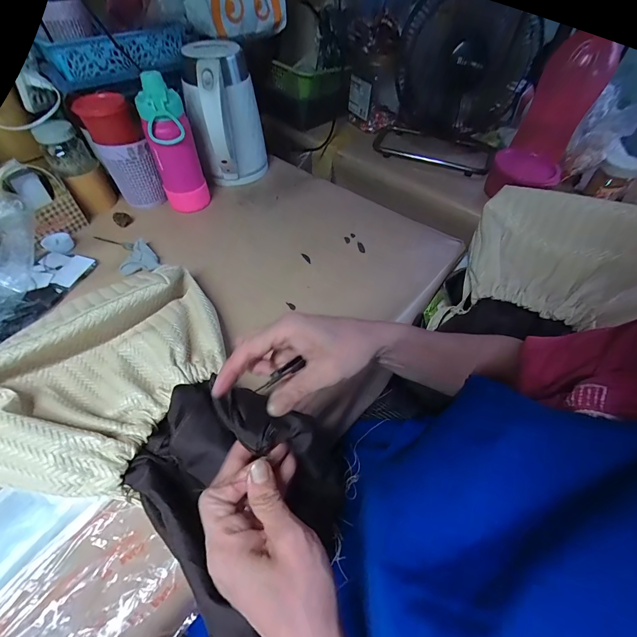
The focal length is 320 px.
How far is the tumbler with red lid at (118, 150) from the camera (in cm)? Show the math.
Opposite edges: (93, 93), (155, 206)
Physical size ~ 22.7 cm
Size in the image = sqrt((155 - 93)**2 + (206 - 93)**2) = 129 px
Distance = focal length * physical size / size in the image = 320 * 22.7 / 129 = 56.3 cm
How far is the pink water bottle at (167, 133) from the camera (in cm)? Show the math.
Opposite edges: (148, 70), (195, 212)
Physical size ~ 25.7 cm
Size in the image = sqrt((195 - 148)**2 + (212 - 70)**2) = 150 px
Distance = focal length * physical size / size in the image = 320 * 25.7 / 150 = 54.8 cm
